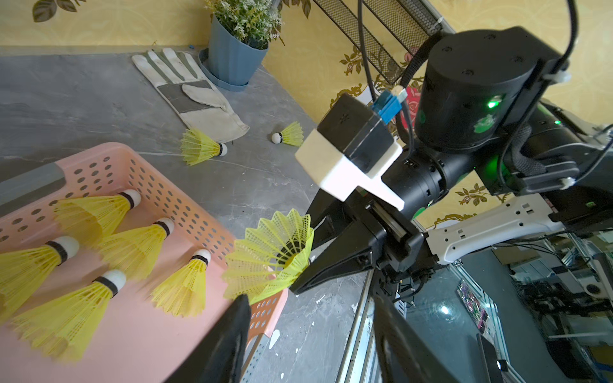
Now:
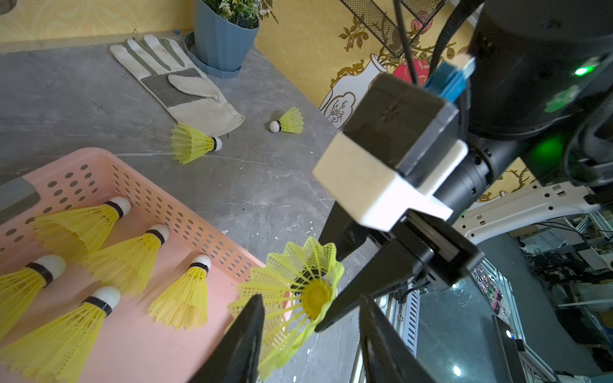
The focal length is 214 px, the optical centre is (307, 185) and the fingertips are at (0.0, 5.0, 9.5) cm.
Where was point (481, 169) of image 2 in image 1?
[435, 176]
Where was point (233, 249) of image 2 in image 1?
[233, 244]
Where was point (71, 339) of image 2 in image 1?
[83, 312]
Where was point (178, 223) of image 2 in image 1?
[184, 217]
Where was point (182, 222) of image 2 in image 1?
[188, 216]
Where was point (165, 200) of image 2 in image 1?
[176, 194]
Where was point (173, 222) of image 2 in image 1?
[179, 216]
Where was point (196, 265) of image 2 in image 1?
[197, 258]
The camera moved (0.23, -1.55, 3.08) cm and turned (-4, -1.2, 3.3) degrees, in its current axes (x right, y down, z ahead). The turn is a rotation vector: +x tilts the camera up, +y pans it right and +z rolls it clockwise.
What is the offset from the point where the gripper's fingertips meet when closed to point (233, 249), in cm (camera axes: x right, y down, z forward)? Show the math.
In image 1: (233, 244)
Lens distortion: small
Corrected for the turn = (233, 244) rotated by (4, 1.2, -3.3) degrees = (242, 232)
Disparity in y = 232 - 249 = -17 px
Pixels from centre = 232 - 185 = 47 px
Depth = (focal length × move down - pixels from centre × move ahead) / disparity = (214 × (-1.55) - 47 × 3.08) / (-17) = (-331.7 - 144.76) / (-17) = -476.46 / (-17) = 28.0 cm
Right of the camera ≈ -9.8 cm
Down from the camera ≈ 7.9 cm
From the fingertips = (right, down, depth) - fingertips = (-9.8, 7.9, 28.0) - (0.0, 5.0, 9.5) = (-9.8, 2.9, 18.5) cm
Would closing now pinch that exact spot? no
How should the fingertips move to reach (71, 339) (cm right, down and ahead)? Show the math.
In image 1: (83, 312)
Lens distortion: small
Corrected for the turn = (83, 312) rotated by (4, 1.2, -3.3) degrees = (107, 302)
Disparity in y = 302 - 339 = -37 px
Pixels from centre = 302 - 185 = 117 px
Depth = (focal length × move down - pixels from centre × move ahead) / disparity = (214 × (-1.55) - 117 × 3.08) / (-37) = (-331.7 - 360.36) / (-37) = -692.06 / (-37) = 18.7 cm
Right of the camera ≈ -20.7 cm
Down from the camera ≈ 12.7 cm
From the fingertips = (right, down, depth) - fingertips = (-20.7, 12.7, 18.7) - (0.0, 5.0, 9.5) = (-20.7, 7.7, 9.2) cm
Would closing now pinch that exact spot? no
